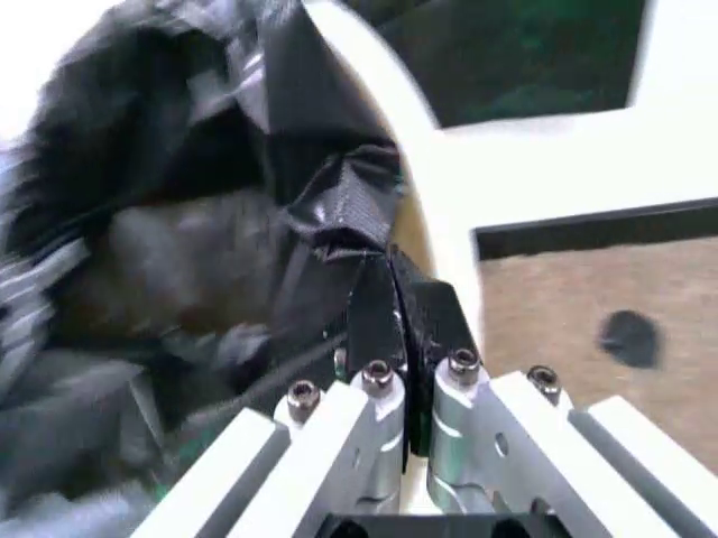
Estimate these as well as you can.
| real distance the surface at x=668, y=224 to the surface at x=459, y=114 | 31.5 centimetres |
| the surface at x=599, y=223 range from camera | 49.7 centimetres |
| more distant of the surface at x=605, y=186 / the surface at x=674, y=119 | the surface at x=605, y=186 |
| depth reading for the surface at x=459, y=114 | 41.7 centimetres |
| the surface at x=668, y=224 observed depth | 47.4 centimetres |
| estimated depth of the surface at x=626, y=44 | 32.5 centimetres |
